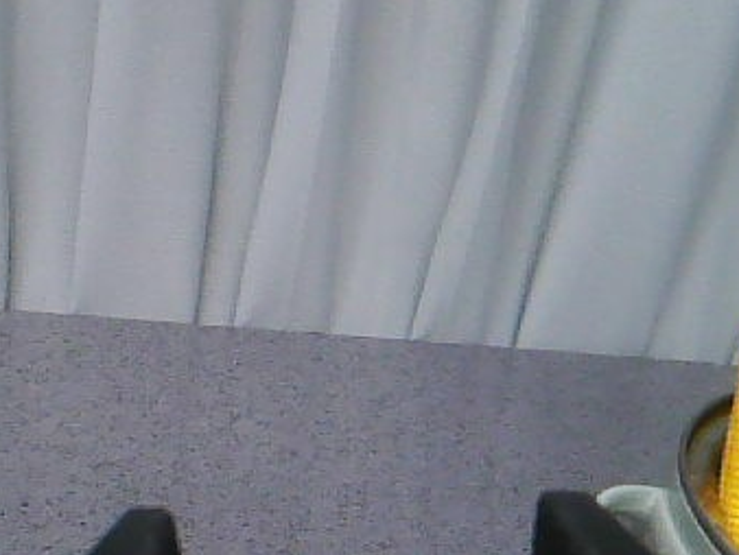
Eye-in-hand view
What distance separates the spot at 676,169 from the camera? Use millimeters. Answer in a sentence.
From where the picture was taken, the spot at 676,169 is about 774 millimeters away.
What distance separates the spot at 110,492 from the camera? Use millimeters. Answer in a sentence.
From where the picture was taken, the spot at 110,492 is about 575 millimeters away.
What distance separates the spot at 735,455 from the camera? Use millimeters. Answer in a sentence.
From where the picture was taken, the spot at 735,455 is about 447 millimeters away.
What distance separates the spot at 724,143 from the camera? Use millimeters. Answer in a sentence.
From where the picture was taken, the spot at 724,143 is about 791 millimeters away.
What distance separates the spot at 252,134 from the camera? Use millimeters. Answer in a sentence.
From where the picture was taken, the spot at 252,134 is about 736 millimeters away.
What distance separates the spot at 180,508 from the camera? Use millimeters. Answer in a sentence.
From where the picture was taken, the spot at 180,508 is about 574 millimeters away.
